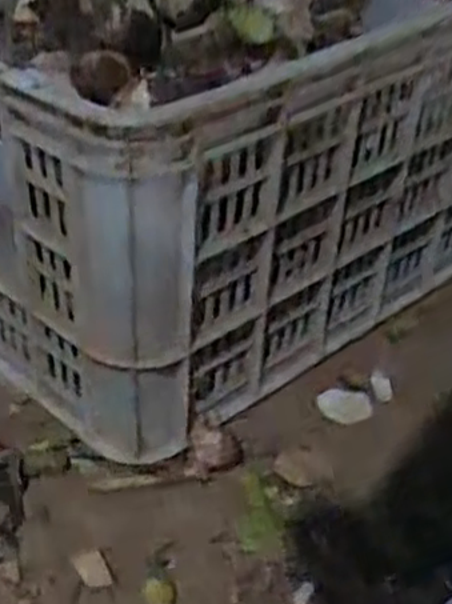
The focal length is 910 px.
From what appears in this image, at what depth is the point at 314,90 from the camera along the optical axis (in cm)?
62.0

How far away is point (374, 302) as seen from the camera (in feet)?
2.72

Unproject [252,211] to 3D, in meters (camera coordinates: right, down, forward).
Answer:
(0.018, -0.061, 0.639)

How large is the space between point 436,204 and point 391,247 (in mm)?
62

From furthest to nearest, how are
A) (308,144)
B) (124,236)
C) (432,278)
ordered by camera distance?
(432,278) > (308,144) > (124,236)

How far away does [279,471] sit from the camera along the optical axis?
2.280ft

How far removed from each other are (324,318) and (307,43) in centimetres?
21.6

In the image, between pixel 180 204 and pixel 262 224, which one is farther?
pixel 262 224

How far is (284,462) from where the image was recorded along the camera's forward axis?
699 mm

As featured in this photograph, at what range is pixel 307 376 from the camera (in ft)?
2.61

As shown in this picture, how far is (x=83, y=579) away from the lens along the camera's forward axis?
1.990 ft

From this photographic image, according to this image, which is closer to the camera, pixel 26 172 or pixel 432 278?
pixel 26 172

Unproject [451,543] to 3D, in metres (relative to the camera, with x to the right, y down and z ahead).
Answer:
(0.153, 0.164, 0.617)

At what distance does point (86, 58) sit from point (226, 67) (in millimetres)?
101

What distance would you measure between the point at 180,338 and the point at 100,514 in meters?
0.14

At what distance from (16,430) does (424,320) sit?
15.35 inches

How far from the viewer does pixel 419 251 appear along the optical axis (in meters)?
0.85

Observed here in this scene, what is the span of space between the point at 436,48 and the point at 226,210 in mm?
219

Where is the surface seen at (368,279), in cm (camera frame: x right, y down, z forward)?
(12.2, -1.8, 80.7)

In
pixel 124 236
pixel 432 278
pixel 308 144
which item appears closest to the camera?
pixel 124 236

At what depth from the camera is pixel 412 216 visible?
2.681 ft

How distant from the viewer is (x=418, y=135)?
0.76m

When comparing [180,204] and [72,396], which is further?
[72,396]
